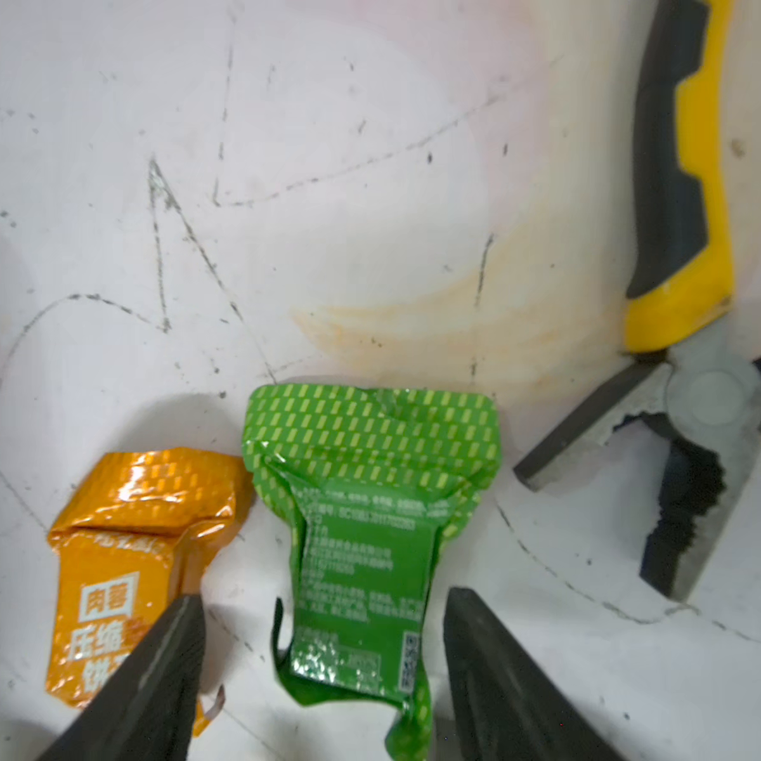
### Which way should a wrist camera swing, right or left, to re-center its view from the orange packet @ (137, 534) to the green packet @ (374, 466)?
[A] right
[B] left
A

### When passing the green packet @ (374, 466) over to the orange packet @ (137, 534), does the object travel leftward in the photo?
[A] no
[B] yes
B

